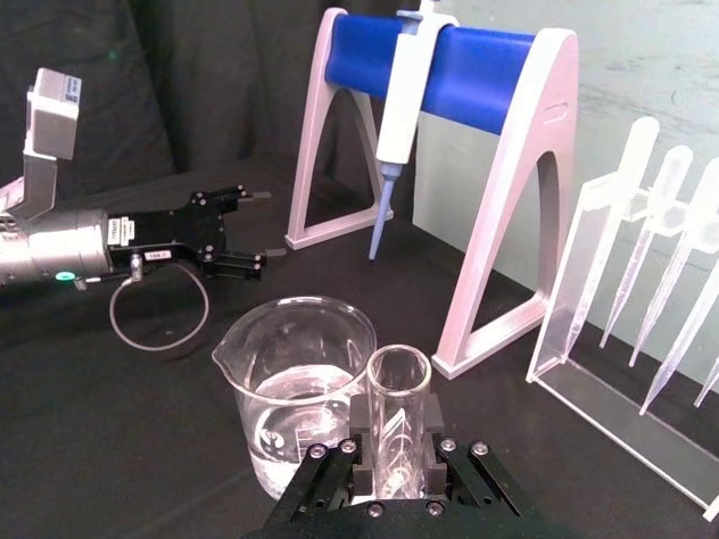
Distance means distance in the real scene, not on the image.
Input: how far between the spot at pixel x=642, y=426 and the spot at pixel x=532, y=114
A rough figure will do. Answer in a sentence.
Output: I'd say 26 cm.
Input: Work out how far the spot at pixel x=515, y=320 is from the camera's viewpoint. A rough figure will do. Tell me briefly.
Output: About 45 cm.
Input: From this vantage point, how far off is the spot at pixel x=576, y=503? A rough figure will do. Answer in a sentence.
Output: That's 31 cm.
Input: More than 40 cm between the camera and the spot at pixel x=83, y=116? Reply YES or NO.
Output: YES
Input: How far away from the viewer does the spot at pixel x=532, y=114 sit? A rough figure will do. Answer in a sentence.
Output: The depth is 30 cm.
